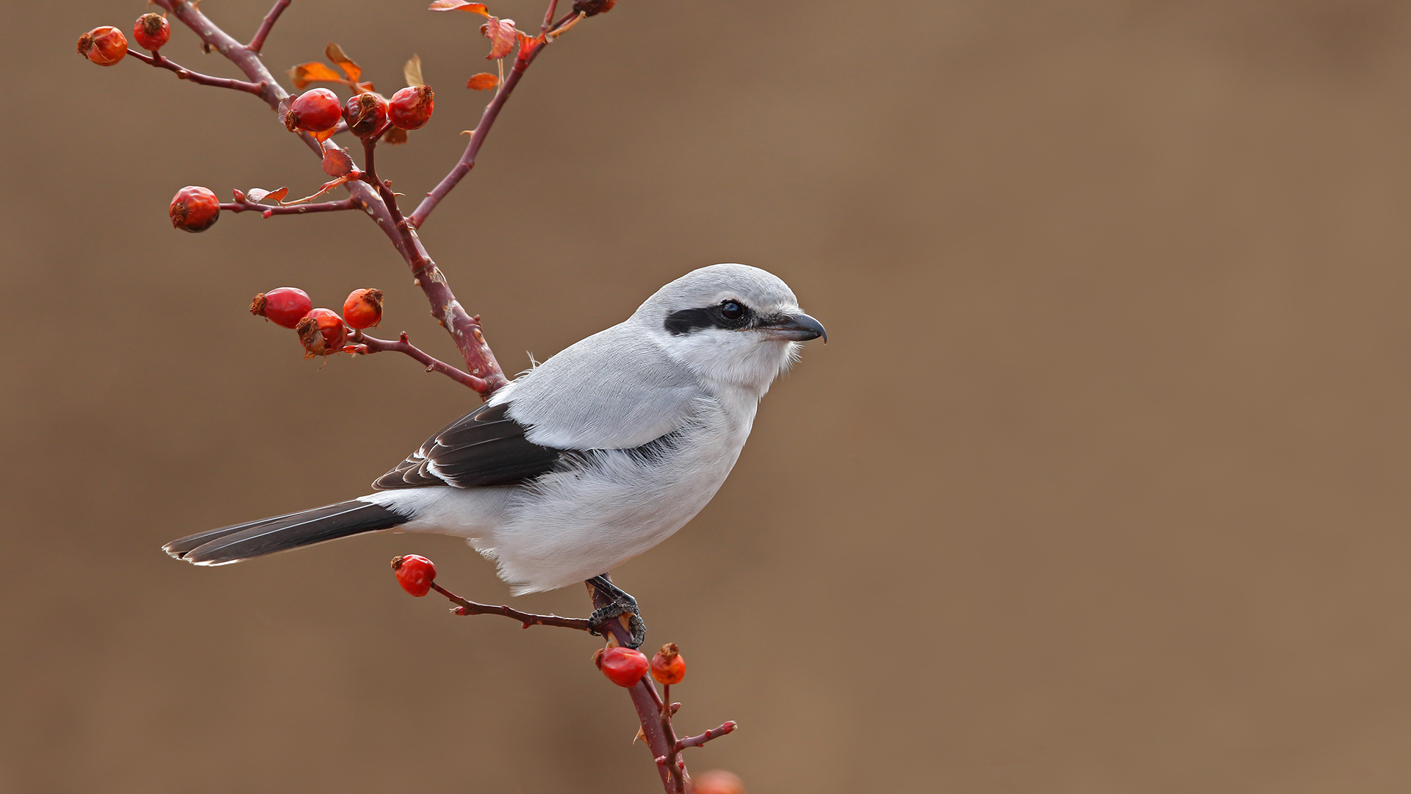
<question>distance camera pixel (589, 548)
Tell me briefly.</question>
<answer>Looks like 38.1 centimeters.</answer>
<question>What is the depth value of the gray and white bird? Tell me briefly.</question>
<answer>Estimated at 39.4 centimeters.</answer>
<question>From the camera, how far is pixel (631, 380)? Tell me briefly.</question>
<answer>Around 40.1 centimeters.</answer>
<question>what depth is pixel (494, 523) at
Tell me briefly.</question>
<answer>Maybe 40.1 centimeters.</answer>
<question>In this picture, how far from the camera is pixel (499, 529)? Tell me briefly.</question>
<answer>Close to 40.0 centimeters.</answer>
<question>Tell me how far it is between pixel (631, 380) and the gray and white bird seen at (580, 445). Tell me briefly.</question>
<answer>About 2.8 centimeters, straight-line.</answer>
